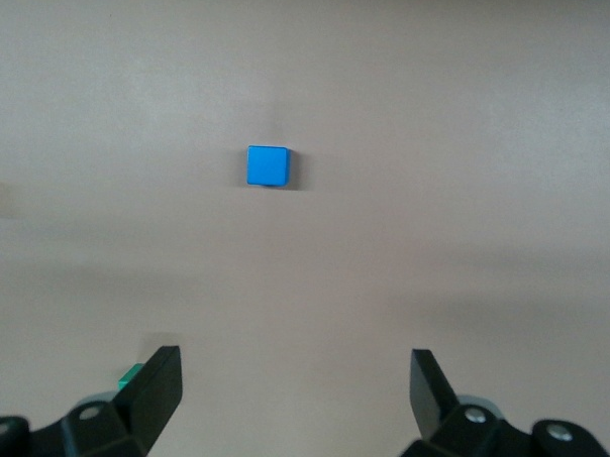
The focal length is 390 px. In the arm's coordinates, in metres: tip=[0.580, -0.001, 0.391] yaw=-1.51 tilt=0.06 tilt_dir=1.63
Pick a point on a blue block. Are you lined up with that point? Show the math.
Blue block: pixel (268, 161)
Spot straight below the gripper: (331, 226)
Error right in the image ≈ -0.076 m
Error up in the image ≈ 0.091 m
Image right, in the arm's axes = (cos(yaw), sin(yaw)) = (cos(-1.51), sin(-1.51)) = (0.061, -0.998)
Image up, in the arm's axes = (-sin(yaw), cos(yaw)) = (0.998, 0.061)
Move = error right × image right + error up × image up = -0.076 × (0.061, -0.998) + 0.091 × (0.998, 0.061) = (0.086, 0.081) m
New position = tip + move = (0.580, -0.001) + (0.086, 0.081) = (0.666, 0.080) m
Length of the move = √(0.086² + 0.081²) = 0.118 m
Lined up (within 0.02 m)? 0.118 ≥ 0.02, so no
